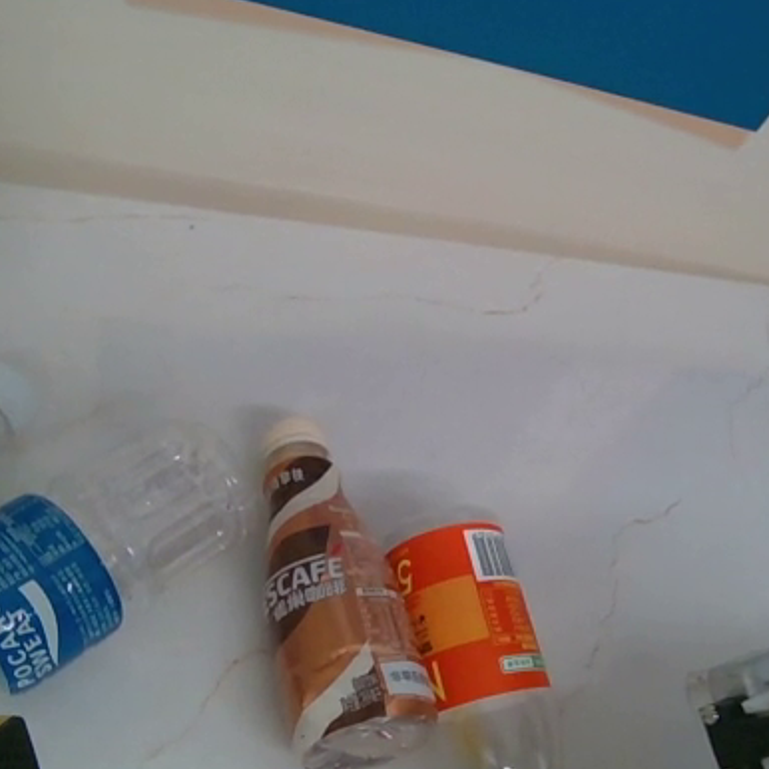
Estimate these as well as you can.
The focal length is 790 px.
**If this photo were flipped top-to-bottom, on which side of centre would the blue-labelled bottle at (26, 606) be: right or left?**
Left

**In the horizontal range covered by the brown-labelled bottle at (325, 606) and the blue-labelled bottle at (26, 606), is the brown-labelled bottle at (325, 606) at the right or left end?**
Right

